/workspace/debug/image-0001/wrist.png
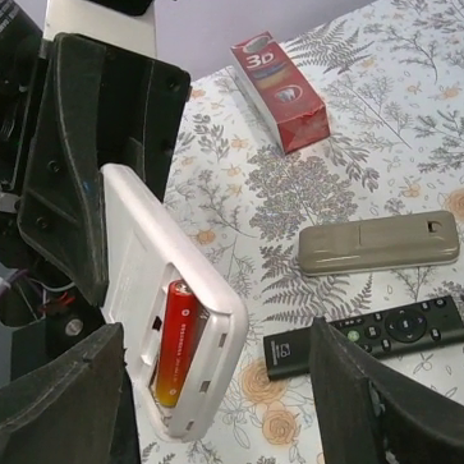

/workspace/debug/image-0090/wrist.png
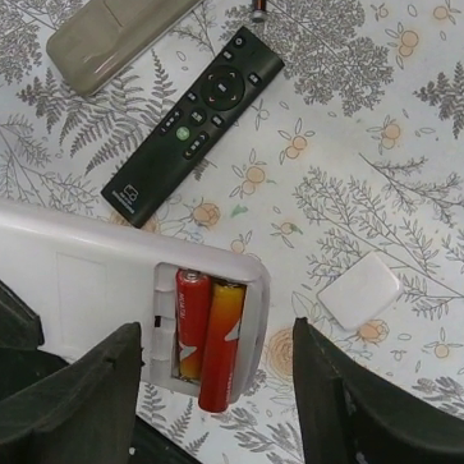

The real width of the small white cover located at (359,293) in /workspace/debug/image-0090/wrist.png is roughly 1.9 inches.
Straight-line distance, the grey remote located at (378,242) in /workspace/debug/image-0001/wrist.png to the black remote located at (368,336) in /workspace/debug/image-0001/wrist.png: 3.4 inches.
